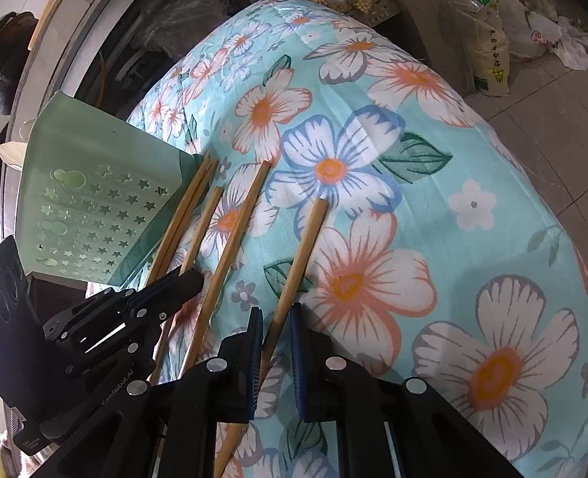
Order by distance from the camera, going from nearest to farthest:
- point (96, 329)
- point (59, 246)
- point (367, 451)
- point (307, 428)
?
1. point (367, 451)
2. point (307, 428)
3. point (96, 329)
4. point (59, 246)

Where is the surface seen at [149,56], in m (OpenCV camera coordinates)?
(-0.424, -0.571, 0.566)

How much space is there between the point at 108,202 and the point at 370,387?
200 millimetres

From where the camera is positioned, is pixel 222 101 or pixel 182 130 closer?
pixel 222 101

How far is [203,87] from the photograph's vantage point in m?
0.222

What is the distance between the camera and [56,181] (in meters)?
0.119

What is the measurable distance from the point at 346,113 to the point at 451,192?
0.212 feet

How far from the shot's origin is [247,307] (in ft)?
0.426

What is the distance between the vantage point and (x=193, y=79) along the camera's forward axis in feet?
0.797

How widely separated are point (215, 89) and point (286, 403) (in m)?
0.248

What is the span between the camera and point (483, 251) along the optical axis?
74 mm

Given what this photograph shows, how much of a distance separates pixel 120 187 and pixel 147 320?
0.325 ft

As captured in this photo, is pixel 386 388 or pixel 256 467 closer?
pixel 386 388

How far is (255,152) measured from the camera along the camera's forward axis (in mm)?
157

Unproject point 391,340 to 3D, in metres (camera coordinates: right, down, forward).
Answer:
(0.036, 0.036, 0.085)

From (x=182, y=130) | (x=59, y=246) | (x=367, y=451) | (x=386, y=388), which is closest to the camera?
(x=367, y=451)

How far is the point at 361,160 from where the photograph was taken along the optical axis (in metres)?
0.108

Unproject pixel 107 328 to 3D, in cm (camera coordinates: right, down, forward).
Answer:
(-12.5, 5.9, 13.6)

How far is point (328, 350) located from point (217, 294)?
0.083 meters

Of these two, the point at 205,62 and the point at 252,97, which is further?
the point at 205,62

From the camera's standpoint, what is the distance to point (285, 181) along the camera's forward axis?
0.136m

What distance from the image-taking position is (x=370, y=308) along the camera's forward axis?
3.68 inches
